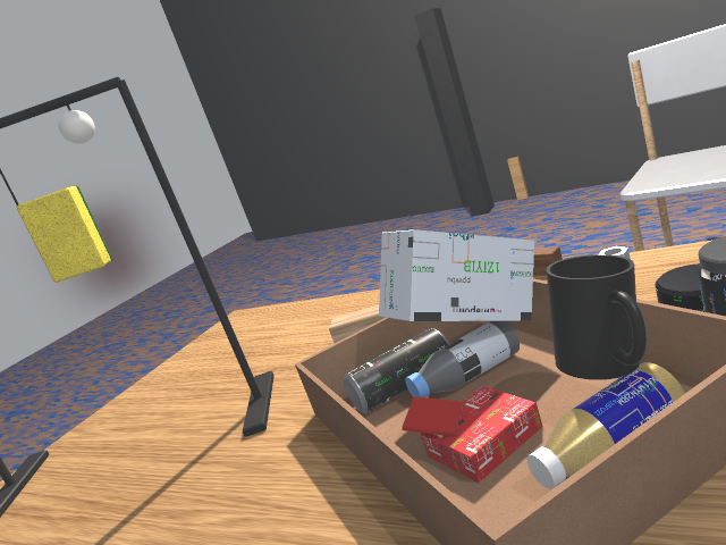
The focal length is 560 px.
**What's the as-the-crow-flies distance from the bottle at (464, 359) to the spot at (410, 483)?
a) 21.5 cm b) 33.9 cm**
a) 21.5 cm

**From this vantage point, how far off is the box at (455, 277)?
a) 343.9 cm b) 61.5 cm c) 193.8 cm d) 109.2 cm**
b) 61.5 cm

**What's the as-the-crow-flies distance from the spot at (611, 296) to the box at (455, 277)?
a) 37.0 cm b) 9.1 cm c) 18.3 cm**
c) 18.3 cm

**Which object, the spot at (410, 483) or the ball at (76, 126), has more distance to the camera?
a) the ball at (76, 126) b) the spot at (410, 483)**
a) the ball at (76, 126)

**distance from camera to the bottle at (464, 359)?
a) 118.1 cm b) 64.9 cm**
b) 64.9 cm

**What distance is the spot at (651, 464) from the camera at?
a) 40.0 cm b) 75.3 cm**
a) 40.0 cm

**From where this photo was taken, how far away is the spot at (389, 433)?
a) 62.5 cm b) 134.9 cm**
a) 62.5 cm

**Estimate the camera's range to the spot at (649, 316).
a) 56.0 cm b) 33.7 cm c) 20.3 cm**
a) 56.0 cm

